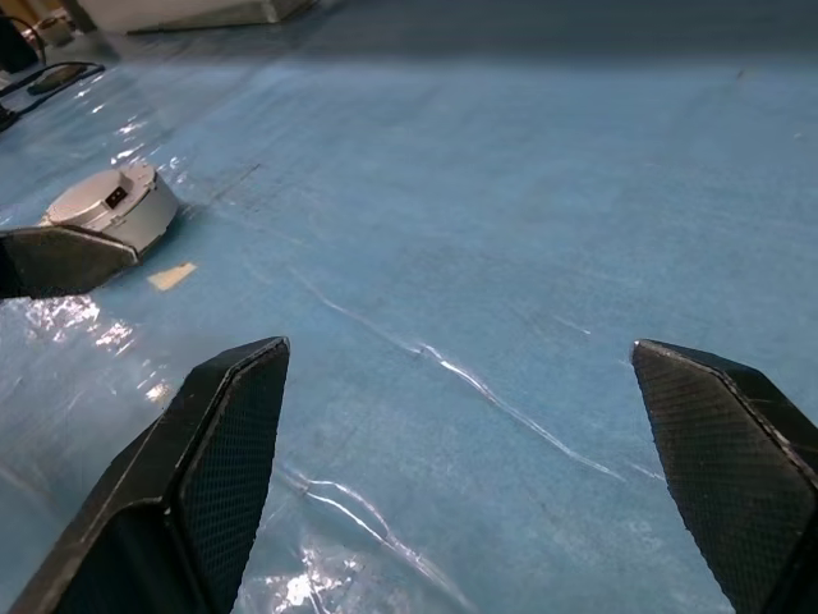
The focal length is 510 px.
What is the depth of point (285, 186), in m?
0.364
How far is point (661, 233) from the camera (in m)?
0.224
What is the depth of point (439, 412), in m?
0.191
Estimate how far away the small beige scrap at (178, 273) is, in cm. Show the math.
Physical size ≈ 2.9 cm
Opposite edges: (153, 286), (194, 265)
Apparent size = √((194 − 153)² + (286 − 265)²) = 46 px
Distance = focal length × physical size ÷ apparent size = 510 × 2.9 ÷ 46 = 32.2 cm
